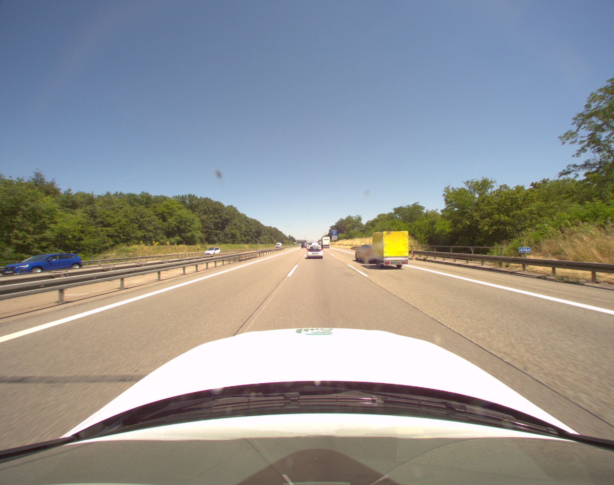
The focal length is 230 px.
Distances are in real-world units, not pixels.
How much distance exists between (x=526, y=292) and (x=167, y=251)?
52409mm

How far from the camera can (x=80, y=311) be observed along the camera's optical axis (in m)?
5.48

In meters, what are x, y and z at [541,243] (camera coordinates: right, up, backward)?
(13.33, -0.15, -13.31)

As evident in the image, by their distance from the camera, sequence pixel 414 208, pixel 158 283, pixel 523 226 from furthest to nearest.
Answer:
1. pixel 414 208
2. pixel 523 226
3. pixel 158 283

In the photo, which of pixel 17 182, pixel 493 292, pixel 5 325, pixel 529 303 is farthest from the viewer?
pixel 17 182

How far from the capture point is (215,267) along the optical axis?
16.2 m

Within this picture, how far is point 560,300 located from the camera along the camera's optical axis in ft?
20.5

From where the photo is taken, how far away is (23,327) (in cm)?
438

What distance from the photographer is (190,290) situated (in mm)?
7807

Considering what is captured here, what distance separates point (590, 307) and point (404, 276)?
5.71 meters

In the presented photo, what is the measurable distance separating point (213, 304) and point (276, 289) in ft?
7.29

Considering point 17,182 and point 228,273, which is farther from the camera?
point 17,182

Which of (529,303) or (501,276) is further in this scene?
(501,276)

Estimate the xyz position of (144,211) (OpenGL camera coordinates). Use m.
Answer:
(-41.41, 7.20, -57.14)

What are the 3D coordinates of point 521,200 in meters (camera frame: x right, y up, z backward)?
(29.26, 5.64, -32.00)

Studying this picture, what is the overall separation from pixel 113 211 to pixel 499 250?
6940cm

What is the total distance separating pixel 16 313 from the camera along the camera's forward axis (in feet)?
17.7

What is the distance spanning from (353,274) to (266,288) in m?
5.20

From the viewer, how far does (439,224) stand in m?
45.4

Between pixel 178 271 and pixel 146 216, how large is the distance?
187 ft

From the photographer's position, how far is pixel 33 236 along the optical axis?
111ft

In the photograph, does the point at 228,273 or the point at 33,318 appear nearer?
the point at 33,318

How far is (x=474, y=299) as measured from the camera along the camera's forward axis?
242 inches
